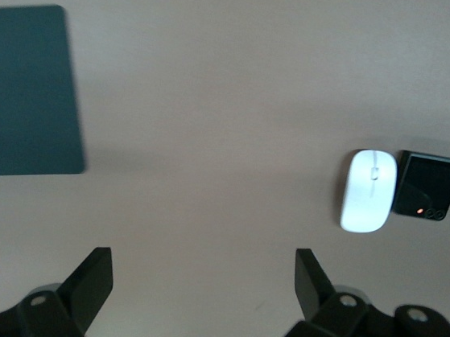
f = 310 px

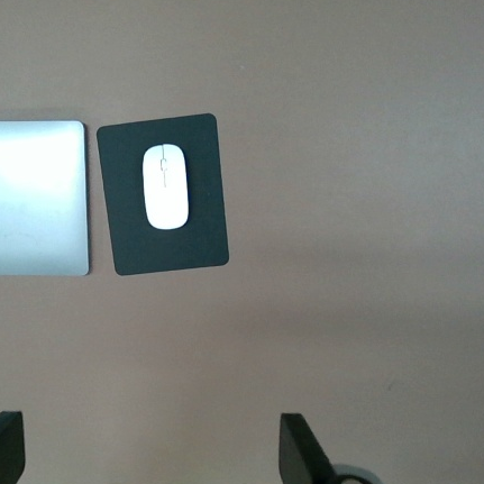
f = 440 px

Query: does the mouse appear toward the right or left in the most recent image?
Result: left
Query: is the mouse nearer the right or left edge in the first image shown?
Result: right
